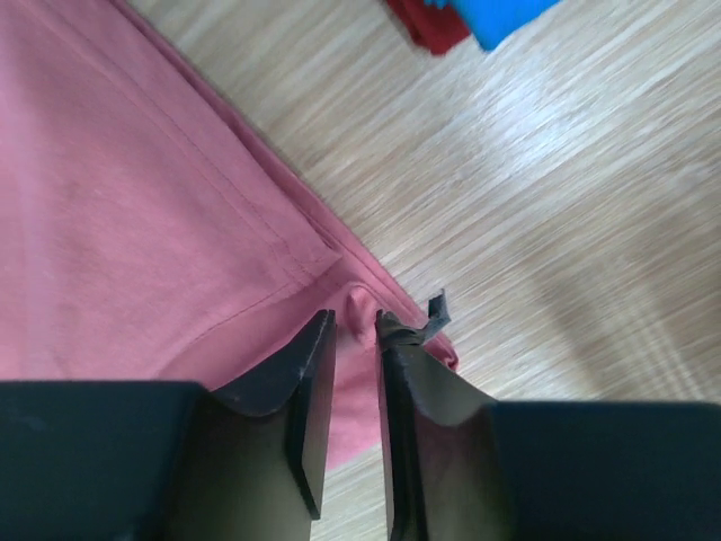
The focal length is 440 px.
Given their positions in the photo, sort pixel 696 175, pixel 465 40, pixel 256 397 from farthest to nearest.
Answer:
pixel 696 175 > pixel 465 40 > pixel 256 397

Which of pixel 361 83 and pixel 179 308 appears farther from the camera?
pixel 179 308

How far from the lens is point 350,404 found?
0.217 meters

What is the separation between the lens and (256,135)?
16.1 centimetres

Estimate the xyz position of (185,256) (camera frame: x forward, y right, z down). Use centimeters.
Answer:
(18.2, -7.3, -0.6)

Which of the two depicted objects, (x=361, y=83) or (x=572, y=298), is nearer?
(x=361, y=83)

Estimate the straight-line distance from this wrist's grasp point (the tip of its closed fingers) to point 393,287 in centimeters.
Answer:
4.2

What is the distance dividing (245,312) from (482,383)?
118 millimetres

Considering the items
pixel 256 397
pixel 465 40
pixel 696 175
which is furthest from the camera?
pixel 696 175

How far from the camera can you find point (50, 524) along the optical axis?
0.093ft

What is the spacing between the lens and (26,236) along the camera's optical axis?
0.586 ft

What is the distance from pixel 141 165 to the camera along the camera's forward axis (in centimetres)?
16.5

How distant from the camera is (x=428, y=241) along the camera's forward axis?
180mm

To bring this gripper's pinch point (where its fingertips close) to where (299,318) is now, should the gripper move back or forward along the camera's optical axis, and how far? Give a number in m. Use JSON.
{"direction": "forward", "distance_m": 0.045}

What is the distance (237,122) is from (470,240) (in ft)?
0.331

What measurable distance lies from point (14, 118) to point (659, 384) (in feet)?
0.984

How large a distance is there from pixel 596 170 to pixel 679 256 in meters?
0.057

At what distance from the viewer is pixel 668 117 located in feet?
0.524

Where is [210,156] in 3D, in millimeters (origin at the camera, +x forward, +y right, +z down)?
(164, -57, -42)

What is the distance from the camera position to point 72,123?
0.521ft

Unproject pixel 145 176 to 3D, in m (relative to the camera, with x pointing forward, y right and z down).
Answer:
(0.167, -0.082, -0.036)

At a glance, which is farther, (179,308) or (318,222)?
(179,308)

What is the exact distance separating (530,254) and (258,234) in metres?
0.112

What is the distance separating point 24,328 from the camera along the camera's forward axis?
0.198m

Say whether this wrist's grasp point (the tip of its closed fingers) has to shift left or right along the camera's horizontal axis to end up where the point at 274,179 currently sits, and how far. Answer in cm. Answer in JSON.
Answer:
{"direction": "left", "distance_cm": 3.1}

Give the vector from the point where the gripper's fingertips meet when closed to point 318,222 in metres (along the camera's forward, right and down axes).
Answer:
(0.023, -0.014, -0.036)

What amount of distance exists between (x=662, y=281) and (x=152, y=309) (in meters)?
0.223
